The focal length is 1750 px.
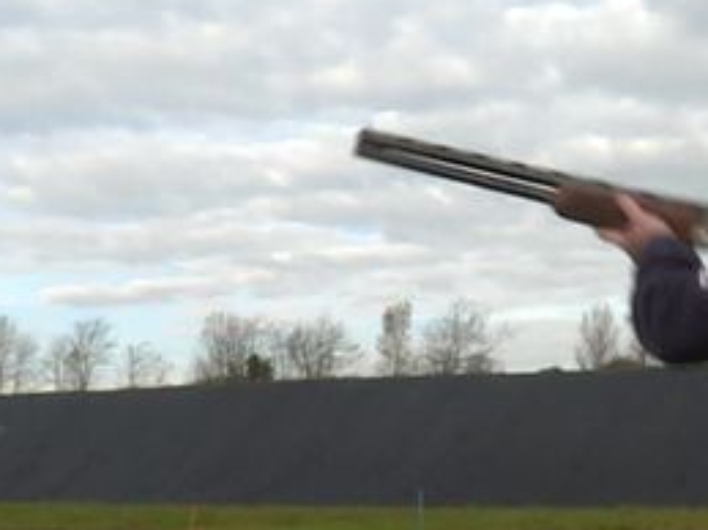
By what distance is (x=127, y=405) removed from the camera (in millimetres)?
55772

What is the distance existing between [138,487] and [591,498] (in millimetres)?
14198

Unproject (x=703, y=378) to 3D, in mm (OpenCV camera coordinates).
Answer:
(9291, 3007, 46052)

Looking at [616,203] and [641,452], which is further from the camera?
[641,452]

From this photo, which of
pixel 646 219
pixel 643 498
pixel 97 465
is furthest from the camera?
pixel 97 465

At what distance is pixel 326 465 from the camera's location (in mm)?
48822

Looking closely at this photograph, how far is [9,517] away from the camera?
126ft

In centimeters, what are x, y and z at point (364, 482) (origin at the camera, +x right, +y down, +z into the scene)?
(29, 588, 4747)

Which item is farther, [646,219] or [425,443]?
[425,443]

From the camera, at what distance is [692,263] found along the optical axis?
99.8 inches

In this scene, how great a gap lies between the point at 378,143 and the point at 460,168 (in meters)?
0.18

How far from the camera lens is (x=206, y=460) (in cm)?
5099

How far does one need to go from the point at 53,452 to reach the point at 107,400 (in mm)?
2953

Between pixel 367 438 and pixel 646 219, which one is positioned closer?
pixel 646 219

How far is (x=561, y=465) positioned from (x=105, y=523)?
12.8m

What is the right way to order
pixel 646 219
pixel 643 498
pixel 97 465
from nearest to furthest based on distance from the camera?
pixel 646 219 < pixel 643 498 < pixel 97 465

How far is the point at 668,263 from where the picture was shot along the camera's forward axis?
100 inches

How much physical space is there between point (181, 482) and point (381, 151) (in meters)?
47.8

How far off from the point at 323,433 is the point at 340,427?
50cm

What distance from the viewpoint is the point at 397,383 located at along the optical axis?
5206cm

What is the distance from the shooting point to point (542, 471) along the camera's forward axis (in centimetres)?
4544

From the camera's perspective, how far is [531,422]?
4766cm

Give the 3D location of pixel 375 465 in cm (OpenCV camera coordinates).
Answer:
(59, 550, 4796)
